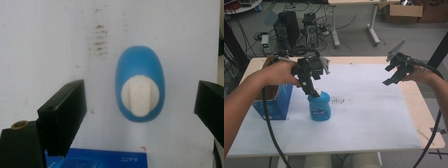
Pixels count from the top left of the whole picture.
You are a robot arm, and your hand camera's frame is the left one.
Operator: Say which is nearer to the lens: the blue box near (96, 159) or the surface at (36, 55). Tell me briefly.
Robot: The closer one is the blue box near (96, 159).
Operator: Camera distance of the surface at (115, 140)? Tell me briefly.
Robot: The surface at (115, 140) sits about 0.330 metres away.
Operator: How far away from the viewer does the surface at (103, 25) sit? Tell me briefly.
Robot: About 0.314 metres.
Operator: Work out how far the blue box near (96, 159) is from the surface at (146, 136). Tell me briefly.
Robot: roughly 0.111 metres
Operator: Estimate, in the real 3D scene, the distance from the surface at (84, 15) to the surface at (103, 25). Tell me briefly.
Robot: My estimate is 0.044 metres.
